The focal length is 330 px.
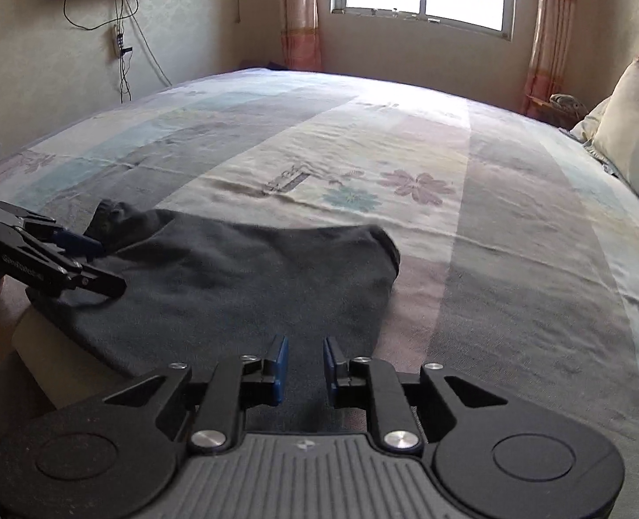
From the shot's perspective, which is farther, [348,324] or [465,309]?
[465,309]

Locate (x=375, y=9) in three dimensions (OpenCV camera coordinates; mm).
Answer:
(468, -1998, 2013)

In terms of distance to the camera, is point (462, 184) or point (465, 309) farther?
point (462, 184)

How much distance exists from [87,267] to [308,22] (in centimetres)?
268.6

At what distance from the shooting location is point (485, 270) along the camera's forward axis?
300 millimetres

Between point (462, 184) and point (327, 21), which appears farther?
point (327, 21)

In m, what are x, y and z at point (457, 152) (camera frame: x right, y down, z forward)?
(0.268, -0.207, 0.568)

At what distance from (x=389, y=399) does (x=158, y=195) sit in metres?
0.409

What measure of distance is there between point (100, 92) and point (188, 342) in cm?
192.4

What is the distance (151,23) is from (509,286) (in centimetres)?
228.0

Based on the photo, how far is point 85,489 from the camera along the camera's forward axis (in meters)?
0.033

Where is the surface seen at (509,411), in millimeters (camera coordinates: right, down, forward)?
(43, 33, 58)

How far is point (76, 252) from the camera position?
25.6 cm

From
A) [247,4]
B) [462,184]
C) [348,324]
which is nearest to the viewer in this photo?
[348,324]

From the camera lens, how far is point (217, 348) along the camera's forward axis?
0.197 metres

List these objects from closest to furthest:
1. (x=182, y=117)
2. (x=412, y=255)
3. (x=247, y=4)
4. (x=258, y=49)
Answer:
(x=412, y=255)
(x=182, y=117)
(x=247, y=4)
(x=258, y=49)

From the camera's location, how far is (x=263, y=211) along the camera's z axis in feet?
1.205

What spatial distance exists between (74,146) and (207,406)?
0.884 m

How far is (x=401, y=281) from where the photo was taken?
0.937ft

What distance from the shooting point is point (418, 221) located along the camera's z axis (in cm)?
36.7

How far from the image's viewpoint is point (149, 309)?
0.217 metres

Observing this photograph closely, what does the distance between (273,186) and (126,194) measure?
216mm

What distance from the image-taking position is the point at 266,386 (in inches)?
3.69
